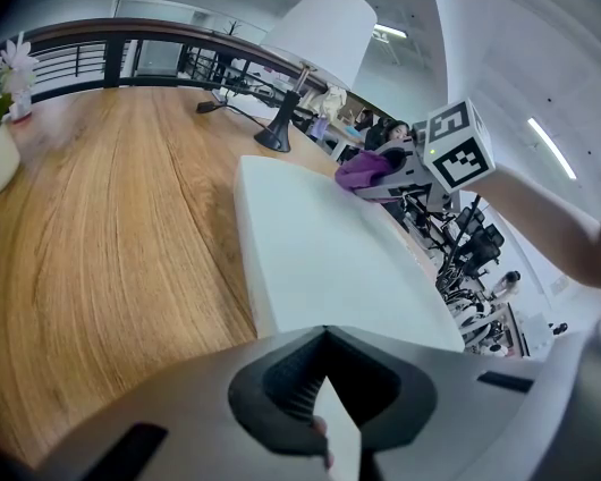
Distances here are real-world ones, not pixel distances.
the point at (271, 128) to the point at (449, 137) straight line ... 37.2 centimeters
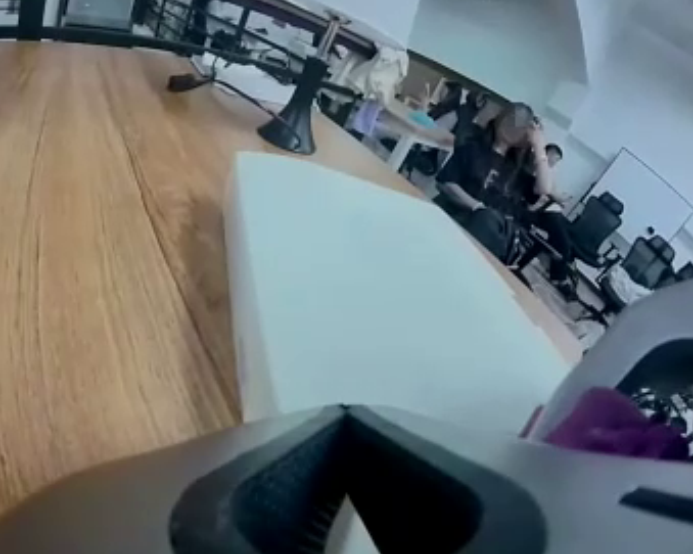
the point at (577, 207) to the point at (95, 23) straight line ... 693.4 centimeters
